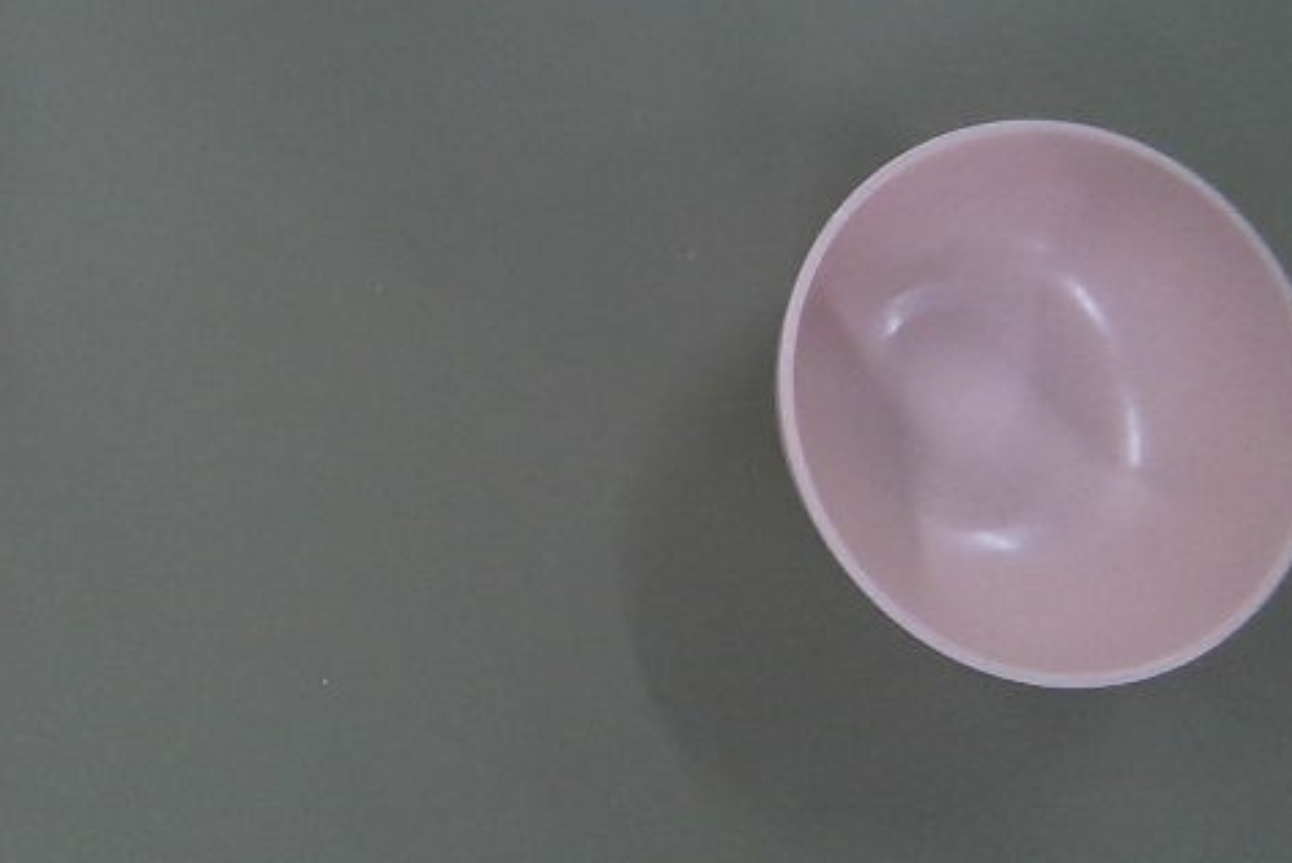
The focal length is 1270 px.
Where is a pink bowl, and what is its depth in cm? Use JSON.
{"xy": [1055, 409], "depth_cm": 35.1}
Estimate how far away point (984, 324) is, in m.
0.354
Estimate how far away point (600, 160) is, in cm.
35.3
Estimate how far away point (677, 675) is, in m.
0.332
